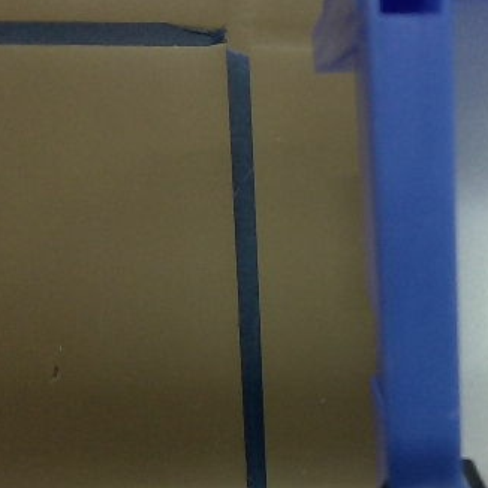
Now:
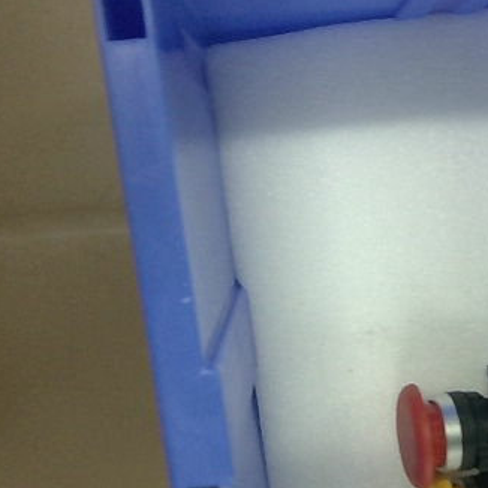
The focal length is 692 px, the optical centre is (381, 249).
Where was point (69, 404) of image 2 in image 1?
out of view
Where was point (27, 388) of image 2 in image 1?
out of view
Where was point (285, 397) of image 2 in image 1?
out of view
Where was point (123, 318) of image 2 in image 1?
out of view
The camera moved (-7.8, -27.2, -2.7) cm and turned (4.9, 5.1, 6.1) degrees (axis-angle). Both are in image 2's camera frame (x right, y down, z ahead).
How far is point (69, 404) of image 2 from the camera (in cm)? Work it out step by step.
Same point in image 1: out of view, so can't triangulate
Depth by eye ~ 30.2 cm
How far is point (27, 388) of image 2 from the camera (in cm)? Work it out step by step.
Same point in image 1: out of view, so can't triangulate
Depth by eye ~ 29.9 cm
